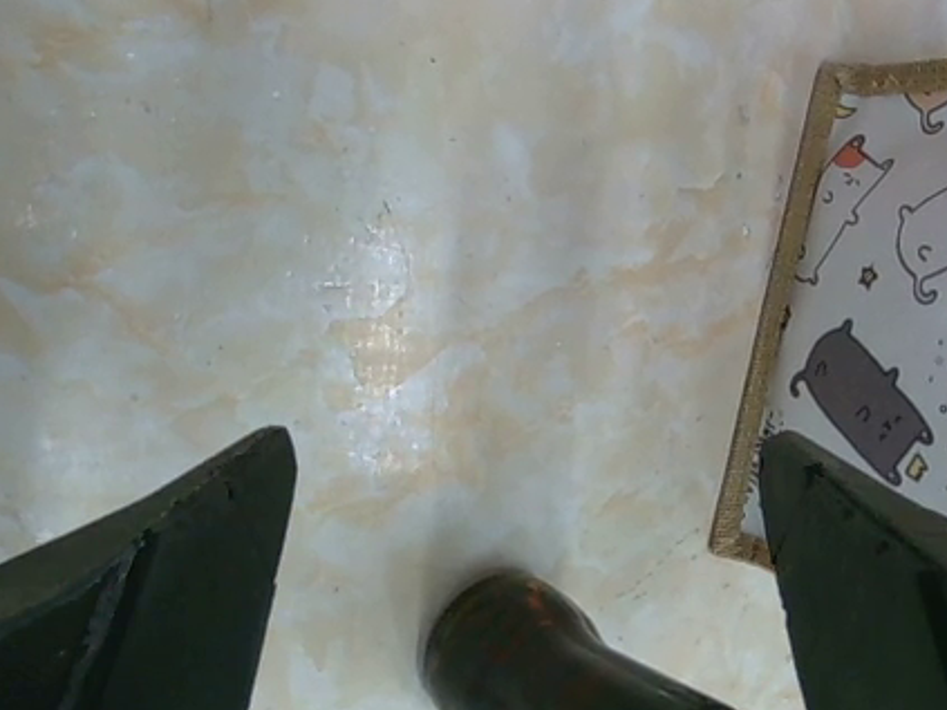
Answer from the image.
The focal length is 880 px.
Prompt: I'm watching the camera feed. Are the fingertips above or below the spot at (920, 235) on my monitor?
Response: The fingertips appear below the spot at (920, 235) in the 2D image.

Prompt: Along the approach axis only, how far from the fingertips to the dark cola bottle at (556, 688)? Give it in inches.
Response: Around 0.3 inches forward.

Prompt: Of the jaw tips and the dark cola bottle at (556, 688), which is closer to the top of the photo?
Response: The jaw tips are nearer the top of the photo than the dark cola bottle at (556, 688).

